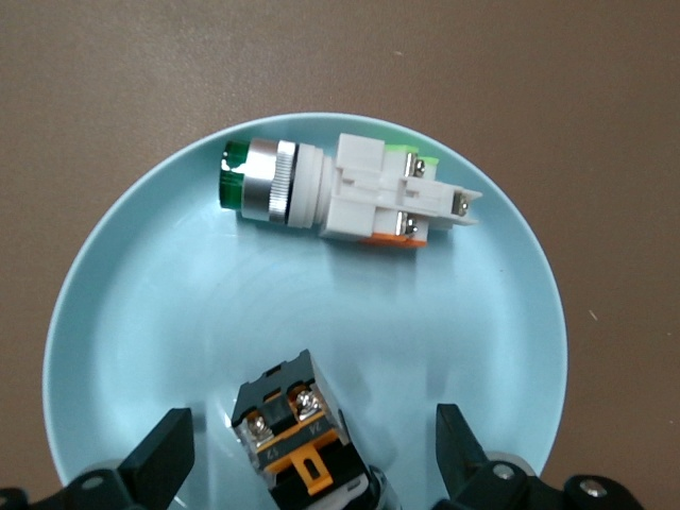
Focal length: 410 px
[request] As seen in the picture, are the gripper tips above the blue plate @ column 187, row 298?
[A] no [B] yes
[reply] A
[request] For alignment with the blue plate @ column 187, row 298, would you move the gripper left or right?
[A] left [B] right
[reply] A
